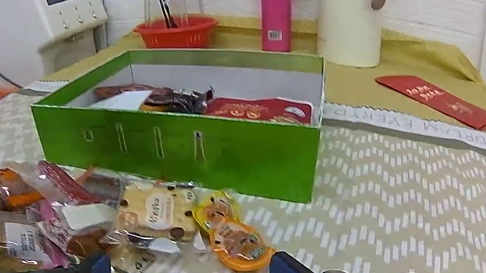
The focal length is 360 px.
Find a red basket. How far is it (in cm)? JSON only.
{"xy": [193, 34], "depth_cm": 68.4}
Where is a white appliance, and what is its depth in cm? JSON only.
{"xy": [24, 6], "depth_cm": 71.8}
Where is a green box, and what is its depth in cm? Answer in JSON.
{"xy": [262, 158], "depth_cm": 26.9}
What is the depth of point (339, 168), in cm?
31.6
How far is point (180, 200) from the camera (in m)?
0.275
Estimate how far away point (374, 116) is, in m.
0.403
